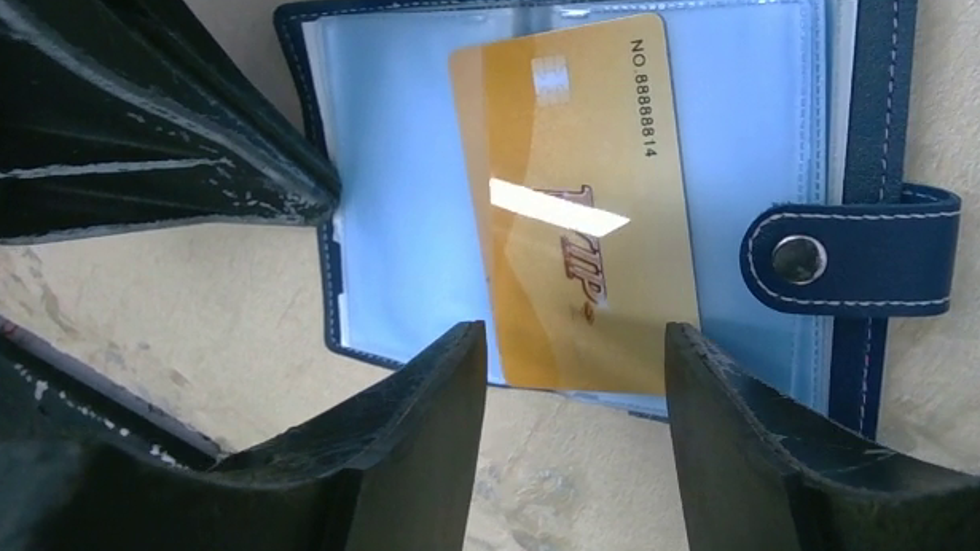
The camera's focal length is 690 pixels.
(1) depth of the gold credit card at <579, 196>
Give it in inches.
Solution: 6.4 in, roughly.
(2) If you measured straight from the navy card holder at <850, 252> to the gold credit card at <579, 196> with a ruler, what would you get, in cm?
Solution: The distance is about 6.1 cm.
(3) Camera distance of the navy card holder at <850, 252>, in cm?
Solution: It's 13.2 cm away.
